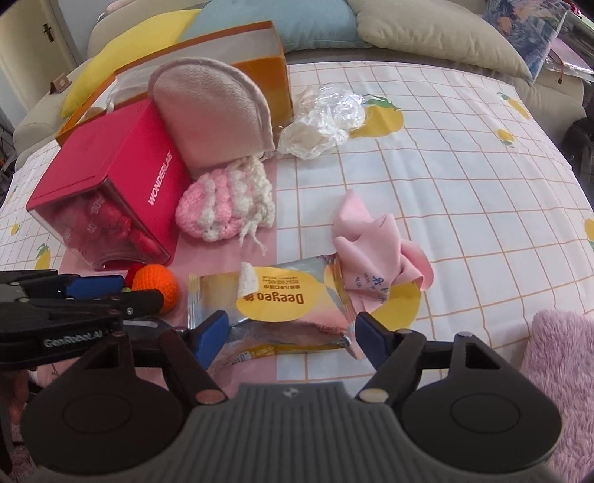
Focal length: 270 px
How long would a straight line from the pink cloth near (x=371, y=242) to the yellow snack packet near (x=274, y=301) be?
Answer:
86 mm.
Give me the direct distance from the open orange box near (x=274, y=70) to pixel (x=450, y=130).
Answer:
245 mm.
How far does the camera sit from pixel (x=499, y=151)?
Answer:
279 mm.
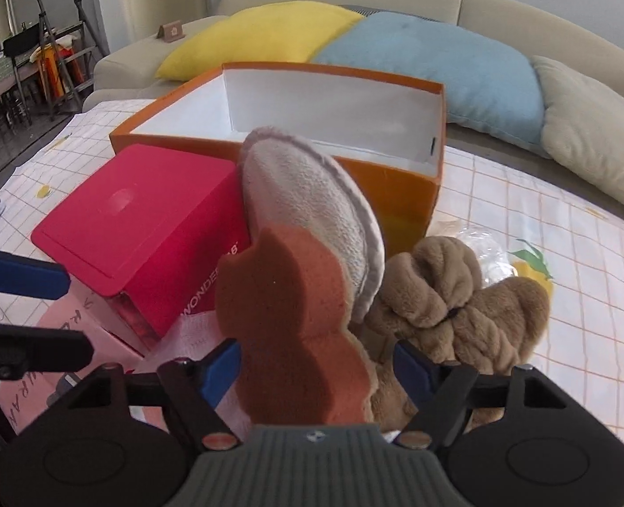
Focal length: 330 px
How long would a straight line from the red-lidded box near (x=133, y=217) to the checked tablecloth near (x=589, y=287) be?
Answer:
420 mm.
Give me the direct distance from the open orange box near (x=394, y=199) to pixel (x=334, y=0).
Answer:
1150 mm.
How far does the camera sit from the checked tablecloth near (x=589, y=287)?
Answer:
266 mm.
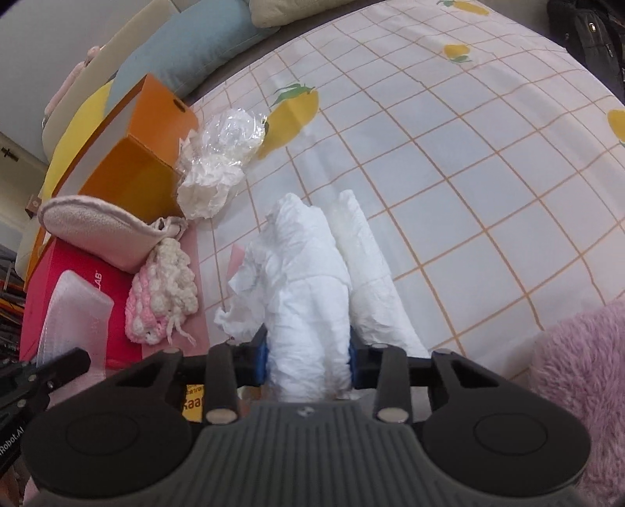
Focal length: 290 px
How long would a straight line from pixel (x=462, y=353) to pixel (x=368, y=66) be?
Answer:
297 mm.
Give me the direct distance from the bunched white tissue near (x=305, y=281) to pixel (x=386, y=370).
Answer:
52 mm.
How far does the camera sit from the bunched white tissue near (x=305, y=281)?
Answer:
119 mm.
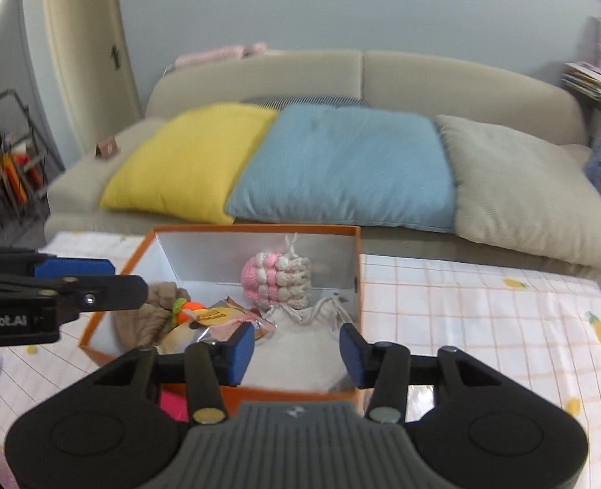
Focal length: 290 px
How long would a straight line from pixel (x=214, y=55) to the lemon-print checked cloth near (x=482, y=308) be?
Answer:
1376 mm.
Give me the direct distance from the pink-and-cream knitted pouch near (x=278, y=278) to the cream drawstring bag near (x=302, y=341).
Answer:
88 mm.
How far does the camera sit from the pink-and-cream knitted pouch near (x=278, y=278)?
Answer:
371 mm.
